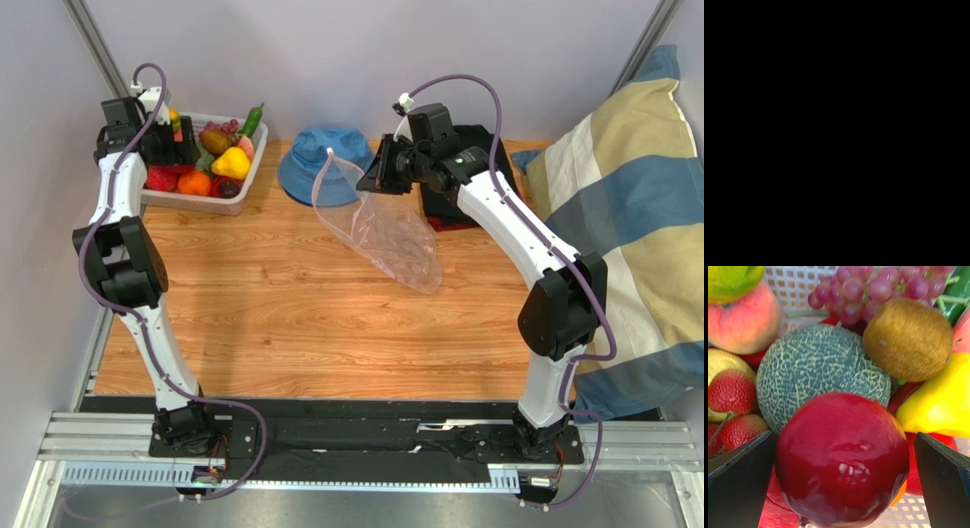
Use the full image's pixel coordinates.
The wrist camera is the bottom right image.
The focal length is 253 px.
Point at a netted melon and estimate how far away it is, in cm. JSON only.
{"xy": [819, 368], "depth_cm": 18.1}
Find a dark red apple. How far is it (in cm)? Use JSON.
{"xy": [842, 459], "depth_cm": 11.3}
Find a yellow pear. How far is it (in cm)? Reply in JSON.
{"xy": [956, 397], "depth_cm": 18.9}
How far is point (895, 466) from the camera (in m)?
0.12
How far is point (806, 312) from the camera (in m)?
0.29
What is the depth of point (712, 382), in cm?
20.1
